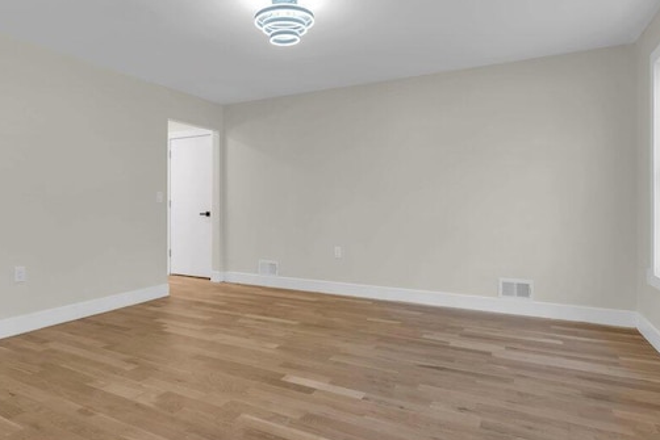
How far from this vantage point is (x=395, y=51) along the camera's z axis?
3732 millimetres

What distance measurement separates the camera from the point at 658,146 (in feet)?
10.4

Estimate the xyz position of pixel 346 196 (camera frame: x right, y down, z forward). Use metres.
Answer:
(0.19, -0.28, 4.88)

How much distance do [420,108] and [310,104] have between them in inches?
53.5

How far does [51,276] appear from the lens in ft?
11.8

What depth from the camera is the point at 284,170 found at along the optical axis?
5.24 meters

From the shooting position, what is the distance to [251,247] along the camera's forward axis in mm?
5463

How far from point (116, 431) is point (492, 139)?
388cm

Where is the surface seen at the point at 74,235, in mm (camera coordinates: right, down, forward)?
(-2382, 146, 3777)

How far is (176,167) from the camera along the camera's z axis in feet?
20.4

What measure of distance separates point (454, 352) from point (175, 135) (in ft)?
16.6

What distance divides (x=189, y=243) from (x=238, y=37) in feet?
11.8

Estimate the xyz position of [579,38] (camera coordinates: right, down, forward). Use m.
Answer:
(2.07, -1.51, 3.51)

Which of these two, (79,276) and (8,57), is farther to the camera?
(79,276)

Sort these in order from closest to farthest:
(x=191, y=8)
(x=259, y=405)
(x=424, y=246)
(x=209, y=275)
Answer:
(x=259, y=405) → (x=191, y=8) → (x=424, y=246) → (x=209, y=275)

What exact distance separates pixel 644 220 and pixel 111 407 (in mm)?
4038

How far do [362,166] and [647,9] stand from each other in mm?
2737

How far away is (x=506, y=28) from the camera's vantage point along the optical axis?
128 inches

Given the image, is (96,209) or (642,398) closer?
(642,398)

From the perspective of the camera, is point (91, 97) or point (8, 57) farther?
point (91, 97)

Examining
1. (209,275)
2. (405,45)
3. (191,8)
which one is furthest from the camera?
(209,275)

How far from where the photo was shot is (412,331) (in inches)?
138

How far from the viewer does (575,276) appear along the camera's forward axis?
390 centimetres
